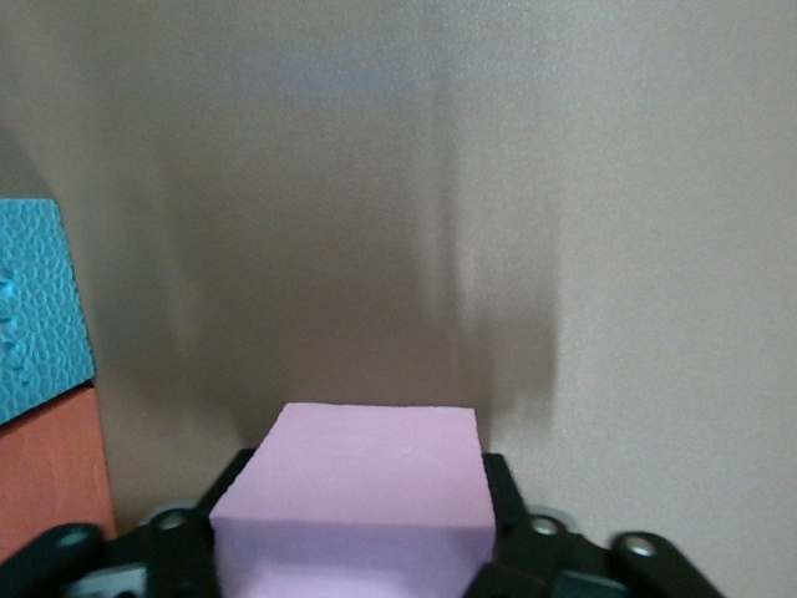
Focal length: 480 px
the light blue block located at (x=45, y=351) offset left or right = 9.5 cm to the left
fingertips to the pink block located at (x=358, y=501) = 5.5 cm
